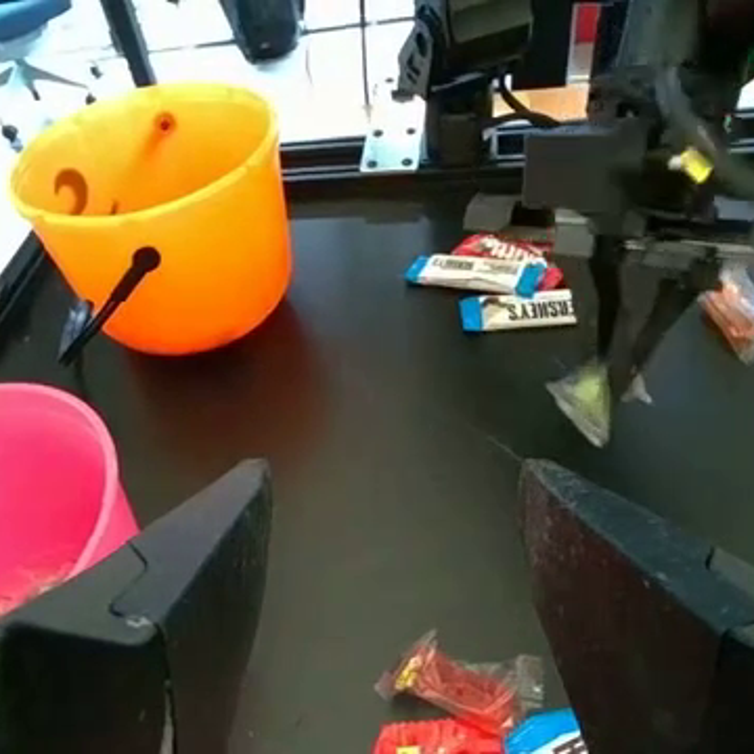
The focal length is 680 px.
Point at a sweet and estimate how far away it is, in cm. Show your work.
Position in the image: (587, 398)
Endpoints: (573, 371), (610, 437)
Apparent size = √((610 − 573)² + (437 − 371)²) = 76 px
Actual size ≈ 3.9 cm
Depth = focal length × actual size / apparent size = 680 × 3.9 / 76 = 34.9 cm
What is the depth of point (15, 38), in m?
2.649
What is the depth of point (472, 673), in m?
0.305
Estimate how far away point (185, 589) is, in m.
0.067
